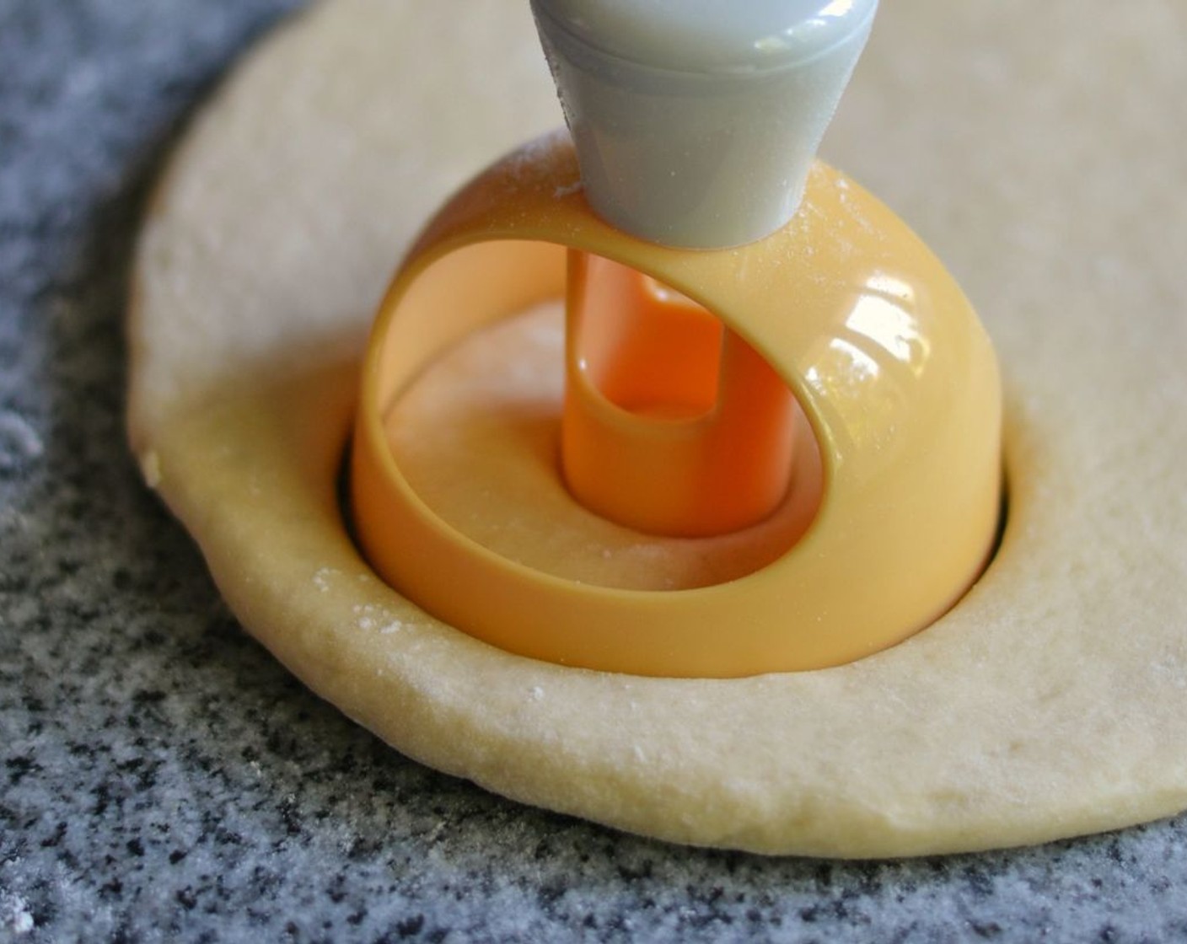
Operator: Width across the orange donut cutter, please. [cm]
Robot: 7.5 cm
